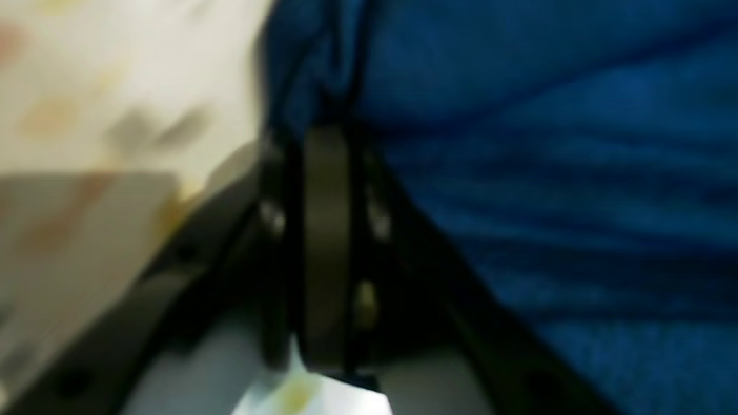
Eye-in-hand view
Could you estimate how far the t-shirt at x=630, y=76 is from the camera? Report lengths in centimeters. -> ~11.8 cm
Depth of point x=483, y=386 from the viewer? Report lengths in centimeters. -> ~6.4 cm
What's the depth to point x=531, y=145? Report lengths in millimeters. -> ~118 mm
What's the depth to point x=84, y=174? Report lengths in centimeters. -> ~12.2 cm
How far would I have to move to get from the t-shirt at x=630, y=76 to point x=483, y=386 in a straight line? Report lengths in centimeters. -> ~8.0 cm
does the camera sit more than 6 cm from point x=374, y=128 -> Yes
